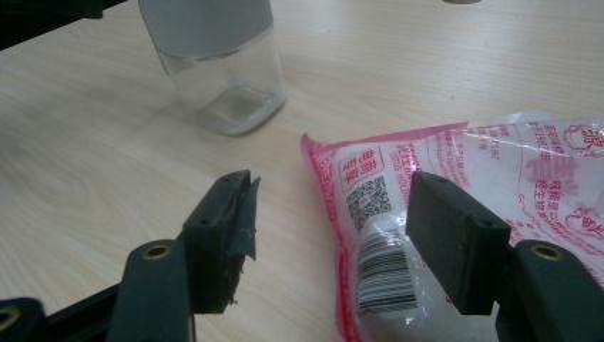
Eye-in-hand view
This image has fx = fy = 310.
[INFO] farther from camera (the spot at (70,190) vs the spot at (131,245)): the spot at (70,190)
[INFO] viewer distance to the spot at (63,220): 0.21 m
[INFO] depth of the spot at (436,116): 0.24 m
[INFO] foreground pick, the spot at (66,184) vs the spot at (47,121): the spot at (66,184)
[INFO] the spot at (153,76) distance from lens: 0.34 m
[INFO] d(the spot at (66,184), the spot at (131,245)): 0.09 m
